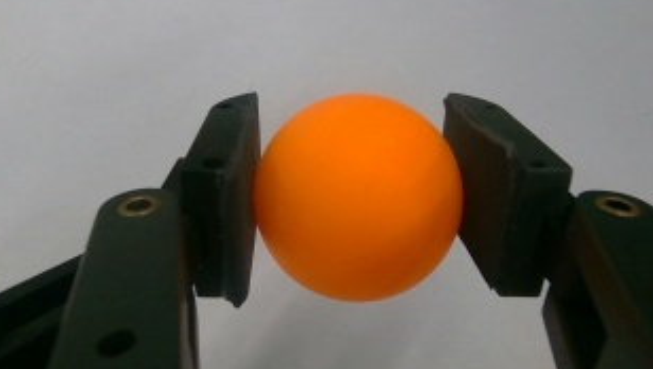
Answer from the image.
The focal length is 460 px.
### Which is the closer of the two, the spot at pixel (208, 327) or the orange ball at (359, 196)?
The orange ball at (359, 196).

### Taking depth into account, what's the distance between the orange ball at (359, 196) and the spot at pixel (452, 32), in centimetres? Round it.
18 cm.

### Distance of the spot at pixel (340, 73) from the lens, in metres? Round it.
0.21 m.

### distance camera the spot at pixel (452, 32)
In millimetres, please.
238 mm.

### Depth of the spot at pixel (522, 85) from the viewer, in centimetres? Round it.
23 cm.

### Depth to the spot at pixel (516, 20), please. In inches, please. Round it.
10 in.

